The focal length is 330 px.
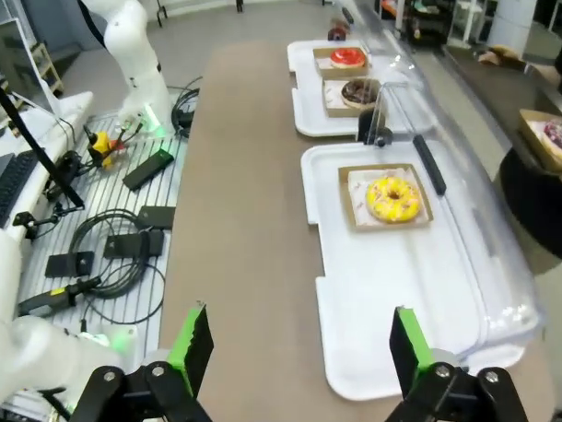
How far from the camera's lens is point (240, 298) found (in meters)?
0.493

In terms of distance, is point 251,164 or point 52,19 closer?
point 251,164

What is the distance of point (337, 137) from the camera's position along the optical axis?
69.0cm

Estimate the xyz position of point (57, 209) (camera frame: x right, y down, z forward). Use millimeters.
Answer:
(-592, -8, 749)

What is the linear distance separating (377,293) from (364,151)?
285 millimetres

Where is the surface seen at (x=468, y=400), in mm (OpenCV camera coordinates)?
(57, 57, 78)

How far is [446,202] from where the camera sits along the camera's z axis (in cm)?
33.8

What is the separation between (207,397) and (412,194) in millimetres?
452

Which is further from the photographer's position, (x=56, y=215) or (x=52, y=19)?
(x=52, y=19)

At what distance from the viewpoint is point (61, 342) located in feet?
1.322

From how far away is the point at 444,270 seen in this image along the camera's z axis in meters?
0.481

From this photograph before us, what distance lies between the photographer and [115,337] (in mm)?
599

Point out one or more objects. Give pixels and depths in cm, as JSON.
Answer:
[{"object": "table", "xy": [238, 232], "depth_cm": 56.7}]

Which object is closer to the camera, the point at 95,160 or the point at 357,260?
the point at 357,260

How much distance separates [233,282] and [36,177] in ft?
2.593

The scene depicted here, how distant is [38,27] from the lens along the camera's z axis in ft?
10.250

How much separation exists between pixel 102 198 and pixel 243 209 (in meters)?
0.502

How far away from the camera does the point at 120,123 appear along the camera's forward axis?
955mm
